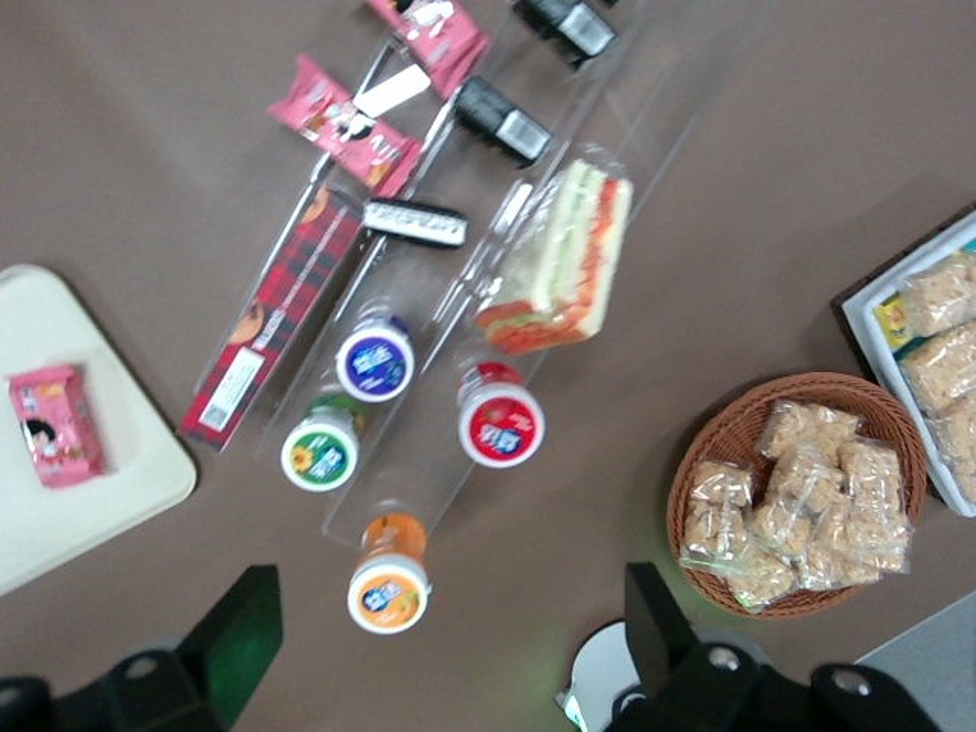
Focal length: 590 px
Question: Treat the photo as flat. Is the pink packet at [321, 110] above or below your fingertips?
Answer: above

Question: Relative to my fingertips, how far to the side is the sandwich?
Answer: right: 0.04m

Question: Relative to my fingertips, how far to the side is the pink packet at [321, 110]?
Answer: left: 0.13m

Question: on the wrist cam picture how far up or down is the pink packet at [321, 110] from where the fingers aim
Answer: up: 0.22m

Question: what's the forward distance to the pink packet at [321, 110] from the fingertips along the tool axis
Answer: approx. 0.35m

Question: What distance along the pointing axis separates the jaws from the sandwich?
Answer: approx. 0.20m

